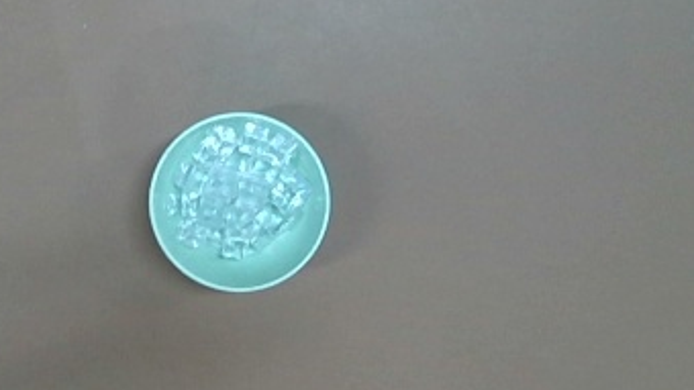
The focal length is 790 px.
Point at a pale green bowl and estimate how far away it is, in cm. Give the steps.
Position in the image: (182, 246)
Edges: (175, 138), (303, 267)
Span in the image = √((303 - 175)² + (267 - 138)²) = 182 px
True span ≈ 13.7 cm
Distance = focal length · true span / span in the image = 790 · 13.7 / 182 = 59.5 cm
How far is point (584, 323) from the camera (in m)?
0.657
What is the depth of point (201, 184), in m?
0.614
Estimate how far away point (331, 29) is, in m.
0.626
